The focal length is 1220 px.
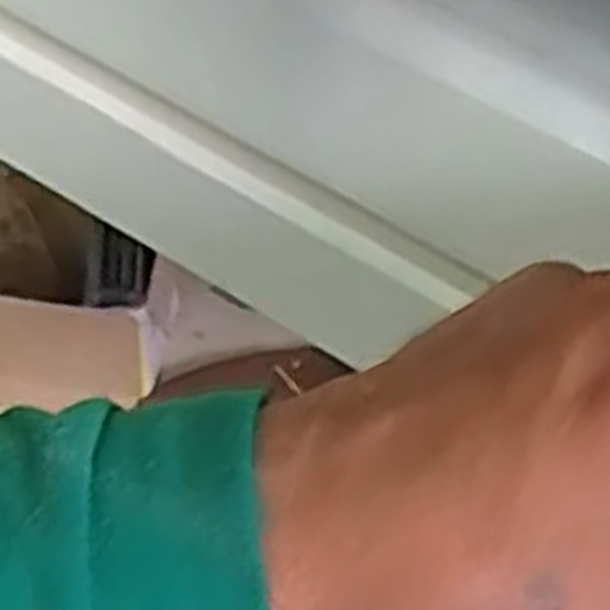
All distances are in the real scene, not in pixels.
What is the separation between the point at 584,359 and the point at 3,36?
22.6 centimetres

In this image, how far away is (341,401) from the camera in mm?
263

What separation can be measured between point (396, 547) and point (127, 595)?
0.057 metres

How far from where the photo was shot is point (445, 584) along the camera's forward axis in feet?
0.786

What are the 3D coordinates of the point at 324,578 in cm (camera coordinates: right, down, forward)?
(0.4, 5.6, 24.6)

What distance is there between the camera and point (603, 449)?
0.739 ft

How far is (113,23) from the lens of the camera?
1.116 ft

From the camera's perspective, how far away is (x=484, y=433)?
0.236 meters

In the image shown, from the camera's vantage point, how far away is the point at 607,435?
224 millimetres

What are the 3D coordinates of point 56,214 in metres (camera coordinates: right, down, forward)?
(-0.169, -0.059, 0.838)

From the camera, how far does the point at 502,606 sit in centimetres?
23.8

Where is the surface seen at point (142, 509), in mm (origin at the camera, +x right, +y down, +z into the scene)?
(-34, 43, 255)

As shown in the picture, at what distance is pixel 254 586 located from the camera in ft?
0.811

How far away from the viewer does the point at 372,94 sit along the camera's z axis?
300 millimetres

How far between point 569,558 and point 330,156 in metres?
0.132

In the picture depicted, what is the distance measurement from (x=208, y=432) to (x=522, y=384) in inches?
2.78
